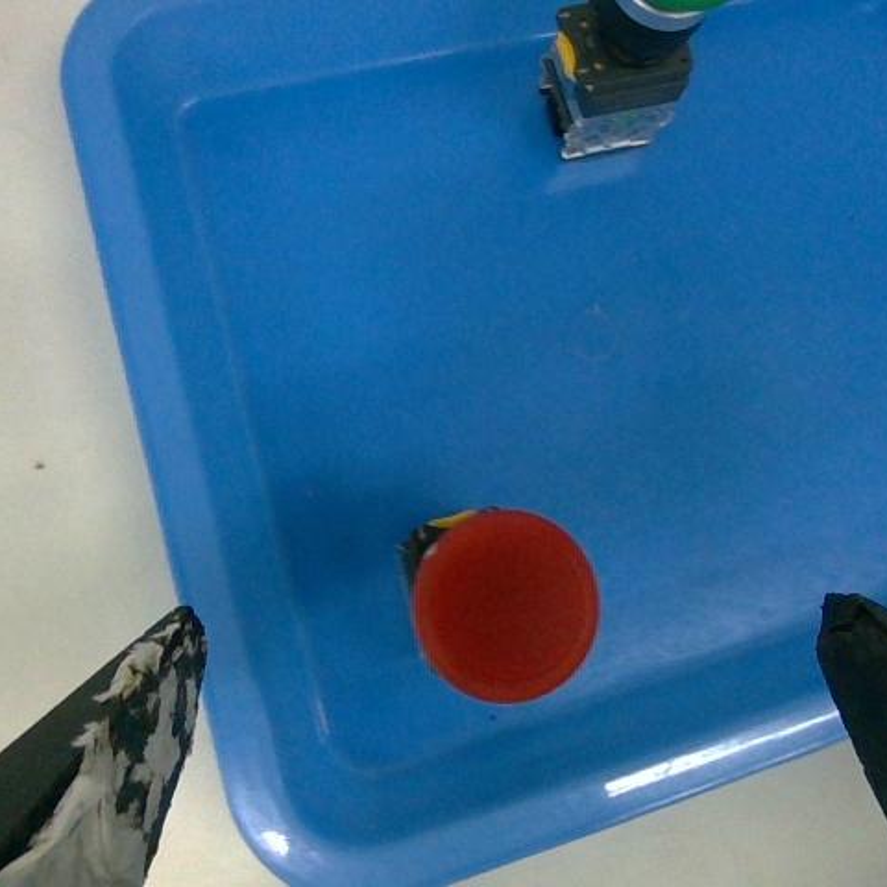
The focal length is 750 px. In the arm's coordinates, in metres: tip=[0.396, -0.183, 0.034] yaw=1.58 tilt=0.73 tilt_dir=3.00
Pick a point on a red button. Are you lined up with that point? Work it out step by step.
Red button: at (503, 603)
Where the gripper would land if lowered straight down: (468, 626)
Error right in the picture ≈ 0.007 m
Error up in the picture ≈ 0.005 m
Picture right, in the arm's axes = (cos(yaw), sin(yaw)) = (cos(1.58), sin(1.58)) = (-0.009, 1.000)
Picture up, in the arm's axes = (-sin(yaw), cos(yaw)) = (-1.000, -0.009)
Move = error right × picture right + error up × picture up = 0.007 × (-0.009, 1.000) + 0.005 × (-1.000, -0.009) = (-0.005, 0.007) m
Target = tip + move = (0.396, -0.183) + (-0.005, 0.007) = (0.391, -0.176) m
Distance to move = √((-0.005)² + 0.007²) = 0.009 m
Lined up (within 0.02 m)? 0.009 < 0.02, so yes
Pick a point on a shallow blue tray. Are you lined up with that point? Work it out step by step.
Shallow blue tray: at (198, 557)
Where the gripper would land if lowered straight down: (468, 626)
Error right in the picture ≈ -0.061 m
Error up in the picture ≈ 0.019 m
Picture right, in the arm's axes = (cos(yaw), sin(yaw)) = (cos(1.58), sin(1.58)) = (-0.009, 1.000)
Picture up, in the arm's axes = (-sin(yaw), cos(yaw)) = (-1.000, -0.009)
Move = error right × picture right + error up × picture up = -0.061 × (-0.009, 1.000) + 0.019 × (-1.000, -0.009) = (-0.018, -0.061) m
Target = tip + move = (0.396, -0.183) + (-0.018, -0.061) = (0.378, -0.244) m
Distance to move = √((-0.018)² + (-0.061)²) = 0.064 m
Lined up (within 0.02 m)? 0.064 ≥ 0.02, so no
